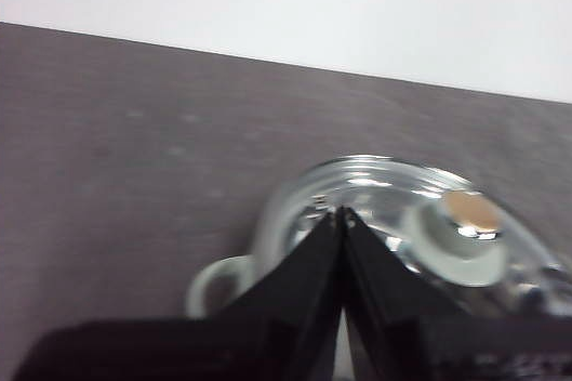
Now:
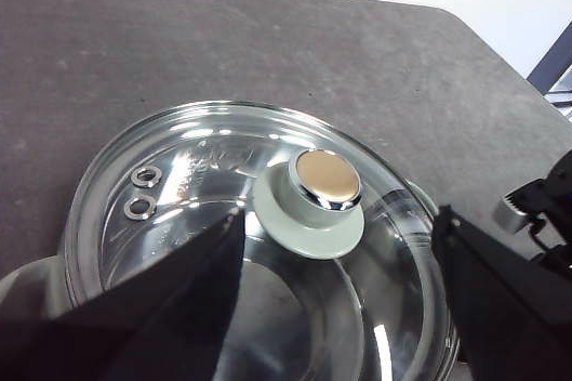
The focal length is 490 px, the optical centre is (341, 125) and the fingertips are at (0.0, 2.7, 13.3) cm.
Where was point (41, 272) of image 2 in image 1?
[236, 268]
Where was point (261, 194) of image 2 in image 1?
[413, 227]
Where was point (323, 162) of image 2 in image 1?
[469, 202]
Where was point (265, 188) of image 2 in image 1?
[417, 223]
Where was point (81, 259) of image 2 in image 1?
[269, 258]
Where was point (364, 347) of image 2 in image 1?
out of view
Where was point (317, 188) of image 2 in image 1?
[460, 220]
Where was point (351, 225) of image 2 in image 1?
[492, 260]
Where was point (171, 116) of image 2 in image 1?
[339, 164]
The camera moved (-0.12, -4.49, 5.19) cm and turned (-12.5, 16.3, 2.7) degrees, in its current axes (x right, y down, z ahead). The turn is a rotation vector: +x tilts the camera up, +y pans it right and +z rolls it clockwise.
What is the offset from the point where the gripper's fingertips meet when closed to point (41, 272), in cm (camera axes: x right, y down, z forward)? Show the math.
In image 1: (236, 268)
Lens distortion: small
Without the rotation = (236, 268) rotated by (12.5, -16.3, -2.7) degrees = (89, 174)
Shift in y = 174 − 272 = -98 px
Pixels from centre = 174 − 125 = 49 px
Depth = (focal length × move down − pixels from centre × move ahead) ÷ shift = (490 × (-4.49) − 49 × 5.19) ÷ (-98) = (-2200.1 − 254.31) ÷ (-98) = -2454.41 ÷ (-98) = 25.0 cm
Right of the camera = (x − centre x) × depth ÷ focal length = (41 − 341) × 25.0 ÷ 490 = -15.3 cm
Down from the camera = (y − centre y) × depth ÷ focal length = (272 − 125) × 25.0 ÷ 490 = 7.5 cm
From the fingertips = (right, down, depth) − fingertips = (-15.3, 7.5, 25.0) − (0.0, 2.7, 13.3) = (-15.3, 4.8, 11.7) cm
Between the fingers? no
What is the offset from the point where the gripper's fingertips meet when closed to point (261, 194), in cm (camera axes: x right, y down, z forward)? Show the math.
In image 1: (413, 227)
Lens distortion: small
Without the rotation = (413, 227) rotated by (12.5, -16.3, -2.7) degrees = (274, 118)
Shift in y = 118 − 194 = -76 px
Pixels from centre = 118 − 125 = -7 px
Depth = (focal length × move down − pixels from centre × move ahead) ÷ shift = (490 × (-4.49) − (-7) × 5.19) ÷ (-76) = (-2200.1 − (-36.33)) ÷ (-76) = -2163.77 ÷ (-76) = 28.5 cm
Right of the camera = (x − centre x) × depth ÷ focal length = (261 − 341) × 28.5 ÷ 490 = -4.7 cm
Down from the camera = (y − centre y) × depth ÷ focal length = (194 − 125) × 28.5 ÷ 490 = 4.0 cm
From the fingertips = (right, down, depth) − fingertips = (-4.7, 4.0, 28.5) − (0.0, 2.7, 13.3) = (-4.7, 1.3, 15.2) cm
Between the fingers? no
